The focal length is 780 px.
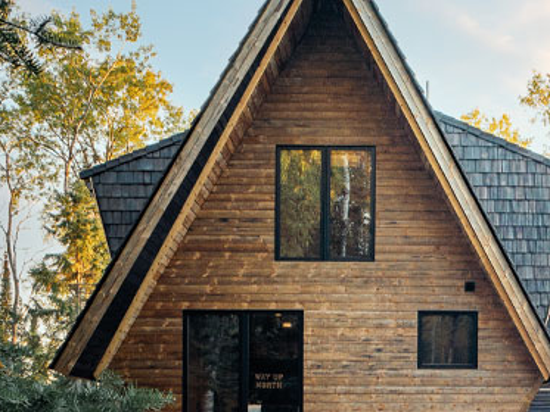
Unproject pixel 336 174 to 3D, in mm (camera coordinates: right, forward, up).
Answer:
(1017, 12721, 520)

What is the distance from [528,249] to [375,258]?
2.98m

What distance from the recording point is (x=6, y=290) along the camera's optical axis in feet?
94.0

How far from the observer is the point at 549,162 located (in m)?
13.6

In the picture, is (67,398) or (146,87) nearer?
(67,398)

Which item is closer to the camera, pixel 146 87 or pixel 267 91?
pixel 267 91

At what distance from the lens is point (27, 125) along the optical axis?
27625 millimetres

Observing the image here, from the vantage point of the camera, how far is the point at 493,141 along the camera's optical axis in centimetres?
1386

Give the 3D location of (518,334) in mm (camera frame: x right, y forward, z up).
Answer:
(3945, 12363, -2095)

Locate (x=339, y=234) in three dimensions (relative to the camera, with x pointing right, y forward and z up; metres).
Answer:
(1.06, 12.67, -0.47)

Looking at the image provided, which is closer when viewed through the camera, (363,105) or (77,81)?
(363,105)

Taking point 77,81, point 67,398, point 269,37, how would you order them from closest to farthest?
point 67,398
point 269,37
point 77,81

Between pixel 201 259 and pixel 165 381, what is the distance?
200cm

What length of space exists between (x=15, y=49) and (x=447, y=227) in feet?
32.3

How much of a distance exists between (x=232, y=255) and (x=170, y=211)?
137 cm

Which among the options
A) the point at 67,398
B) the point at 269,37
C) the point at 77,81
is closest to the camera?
the point at 67,398

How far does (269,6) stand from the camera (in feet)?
36.5

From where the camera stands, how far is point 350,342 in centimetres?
1241

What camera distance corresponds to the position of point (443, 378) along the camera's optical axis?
12302 mm

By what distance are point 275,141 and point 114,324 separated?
3826 millimetres

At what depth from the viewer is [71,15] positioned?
2793 cm

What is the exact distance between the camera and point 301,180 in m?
12.8

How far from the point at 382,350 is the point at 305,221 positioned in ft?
7.96
